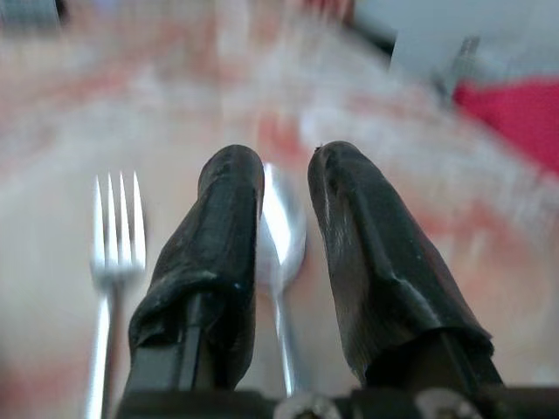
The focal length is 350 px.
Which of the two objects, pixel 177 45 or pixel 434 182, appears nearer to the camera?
pixel 434 182

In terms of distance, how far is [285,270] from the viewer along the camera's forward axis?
15.5 cm

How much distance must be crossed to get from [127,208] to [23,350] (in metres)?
0.08

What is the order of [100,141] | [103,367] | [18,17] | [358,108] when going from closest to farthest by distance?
[103,367]
[100,141]
[358,108]
[18,17]

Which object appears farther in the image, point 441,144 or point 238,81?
point 238,81

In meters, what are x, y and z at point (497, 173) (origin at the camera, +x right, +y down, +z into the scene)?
(0.150, -0.022, 0.239)

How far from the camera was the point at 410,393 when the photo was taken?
73mm

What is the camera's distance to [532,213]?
0.21 metres

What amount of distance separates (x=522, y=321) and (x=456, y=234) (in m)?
0.05

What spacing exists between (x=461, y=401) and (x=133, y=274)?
0.428 feet

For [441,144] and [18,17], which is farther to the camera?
[18,17]

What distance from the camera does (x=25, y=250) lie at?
0.533 ft

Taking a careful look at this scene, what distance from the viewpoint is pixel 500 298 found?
16.0 cm

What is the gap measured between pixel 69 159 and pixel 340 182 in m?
0.20

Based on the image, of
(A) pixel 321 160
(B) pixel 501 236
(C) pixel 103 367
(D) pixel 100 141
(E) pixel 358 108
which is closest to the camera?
(A) pixel 321 160

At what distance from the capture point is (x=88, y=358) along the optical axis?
4.97 inches

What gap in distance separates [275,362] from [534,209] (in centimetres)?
18.6

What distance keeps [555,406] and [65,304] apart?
156mm

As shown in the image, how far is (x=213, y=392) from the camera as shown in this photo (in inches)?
2.69

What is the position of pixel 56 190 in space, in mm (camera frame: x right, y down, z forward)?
(-122, -8, 196)

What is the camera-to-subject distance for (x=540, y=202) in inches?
8.53

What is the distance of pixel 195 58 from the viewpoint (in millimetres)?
369

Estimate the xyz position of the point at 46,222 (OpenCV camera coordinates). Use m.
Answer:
(-0.115, 0.008, 0.176)
